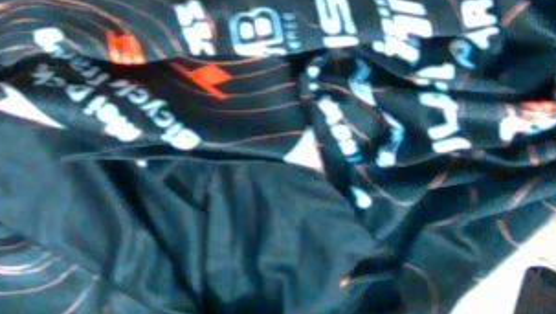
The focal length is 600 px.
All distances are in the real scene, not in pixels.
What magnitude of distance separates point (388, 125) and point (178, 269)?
0.113 meters

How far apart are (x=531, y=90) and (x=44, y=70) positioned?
0.197 meters

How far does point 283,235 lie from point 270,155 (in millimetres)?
43

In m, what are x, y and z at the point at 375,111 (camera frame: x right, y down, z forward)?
(0.040, -0.019, 0.253)

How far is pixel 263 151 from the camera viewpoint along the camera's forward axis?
0.247 meters

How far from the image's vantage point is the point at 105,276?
271mm

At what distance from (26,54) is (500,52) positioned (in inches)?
7.63

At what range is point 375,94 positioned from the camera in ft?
0.823

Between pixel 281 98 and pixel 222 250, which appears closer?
pixel 281 98

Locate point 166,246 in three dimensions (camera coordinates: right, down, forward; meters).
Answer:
(-0.052, 0.041, 0.273)

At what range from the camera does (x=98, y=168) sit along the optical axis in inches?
10.09

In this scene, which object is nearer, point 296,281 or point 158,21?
point 158,21

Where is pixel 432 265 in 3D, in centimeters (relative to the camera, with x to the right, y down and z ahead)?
(6.6, 4.6, 27.3)

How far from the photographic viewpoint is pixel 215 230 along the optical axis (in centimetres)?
27.2

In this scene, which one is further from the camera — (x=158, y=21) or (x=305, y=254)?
(x=305, y=254)

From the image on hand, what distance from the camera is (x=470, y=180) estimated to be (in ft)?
0.863

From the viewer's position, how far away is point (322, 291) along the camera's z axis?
272mm

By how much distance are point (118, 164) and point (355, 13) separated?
4.76 inches

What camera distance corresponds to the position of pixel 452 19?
0.242 metres

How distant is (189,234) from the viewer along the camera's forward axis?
273 millimetres

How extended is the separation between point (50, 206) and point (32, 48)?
0.071 m
